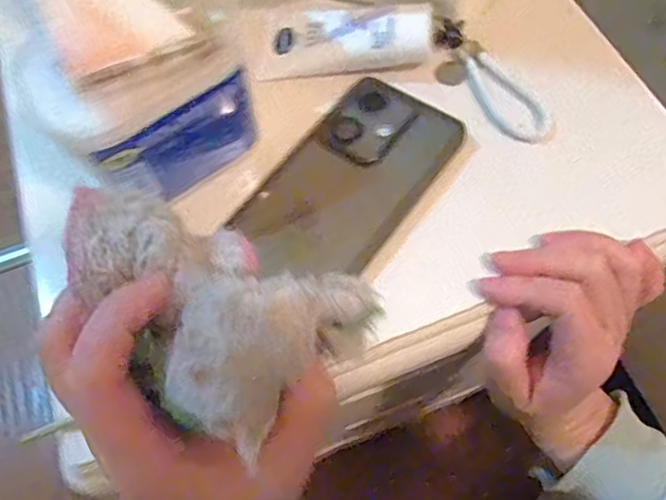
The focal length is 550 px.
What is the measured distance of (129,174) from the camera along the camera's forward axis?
0.282m

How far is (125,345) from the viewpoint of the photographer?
0.176 m

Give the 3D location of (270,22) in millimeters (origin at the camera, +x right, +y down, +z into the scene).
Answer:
(-43, -157, 382)

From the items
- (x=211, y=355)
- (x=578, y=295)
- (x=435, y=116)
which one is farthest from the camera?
(x=435, y=116)

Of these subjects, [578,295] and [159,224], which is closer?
[159,224]

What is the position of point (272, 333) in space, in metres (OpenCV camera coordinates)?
(-0.020, 0.028, 0.182)

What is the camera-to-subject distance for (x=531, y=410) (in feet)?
0.987

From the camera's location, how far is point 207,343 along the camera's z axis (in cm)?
17.2

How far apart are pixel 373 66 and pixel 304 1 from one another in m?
0.079

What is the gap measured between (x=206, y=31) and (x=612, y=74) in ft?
0.852

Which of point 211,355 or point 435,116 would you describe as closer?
point 211,355

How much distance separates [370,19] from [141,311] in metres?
0.249

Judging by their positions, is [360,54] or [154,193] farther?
[360,54]

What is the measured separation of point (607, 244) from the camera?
28.2 cm

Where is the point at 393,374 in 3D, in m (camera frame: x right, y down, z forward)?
(0.032, 0.066, 0.292)

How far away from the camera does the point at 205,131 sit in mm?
306

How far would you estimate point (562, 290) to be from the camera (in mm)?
275

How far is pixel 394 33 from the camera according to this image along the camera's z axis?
0.341 meters

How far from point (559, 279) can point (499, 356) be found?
0.171 feet

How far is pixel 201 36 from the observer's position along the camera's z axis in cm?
25.3

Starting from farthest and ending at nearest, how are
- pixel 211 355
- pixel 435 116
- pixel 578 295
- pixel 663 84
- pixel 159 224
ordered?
pixel 663 84
pixel 435 116
pixel 578 295
pixel 159 224
pixel 211 355

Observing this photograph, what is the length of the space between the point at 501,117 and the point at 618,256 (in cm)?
11.1
